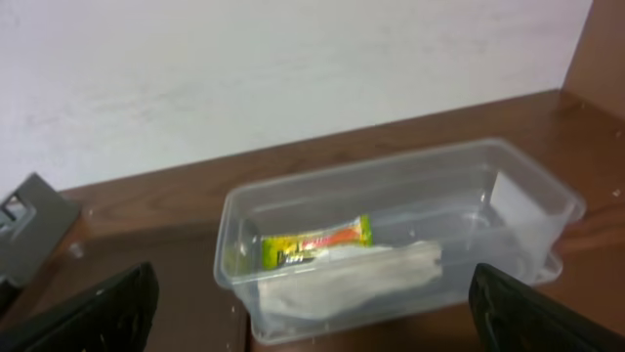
Between pixel (194, 141) and pixel (218, 182), how far is it? Measure in cm. Reply in plain English.
Answer: Somewhere around 10.6 centimeters.
How far from the camera would you say pixel (491, 332) is? Measure in cm. Reply in plain English.
Answer: Estimated at 8.1 centimeters.
Tell me the distance from the viewpoint to pixel (20, 290). Measure in cm. Reply in plain English.
Answer: Approximately 42.4 centimeters.
Could you check which is nearer to the camera, pixel (215, 54) or pixel (411, 306)? Reply in plain English.
Answer: Going with pixel (411, 306).
Tell me how far into the scene pixel (325, 72) sits, measured from the camera. Measure in cm. Reply in plain English.
Answer: Its depth is about 55.6 centimeters.
